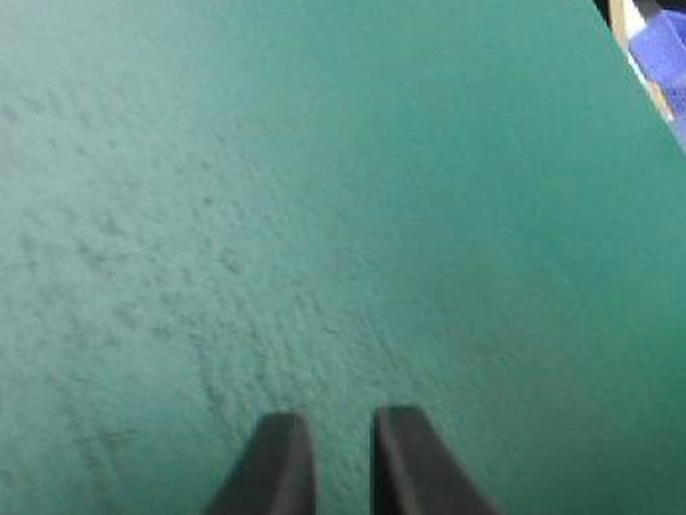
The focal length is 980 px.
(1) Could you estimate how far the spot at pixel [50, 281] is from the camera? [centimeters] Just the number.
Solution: 29.4
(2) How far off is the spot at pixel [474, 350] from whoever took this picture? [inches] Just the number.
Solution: 17.7
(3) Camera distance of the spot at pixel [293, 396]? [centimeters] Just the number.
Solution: 34.8
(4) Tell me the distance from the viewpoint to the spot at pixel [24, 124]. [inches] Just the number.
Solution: 12.4
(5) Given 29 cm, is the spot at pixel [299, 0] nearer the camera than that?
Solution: No.
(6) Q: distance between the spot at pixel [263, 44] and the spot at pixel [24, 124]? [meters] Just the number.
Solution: 0.150
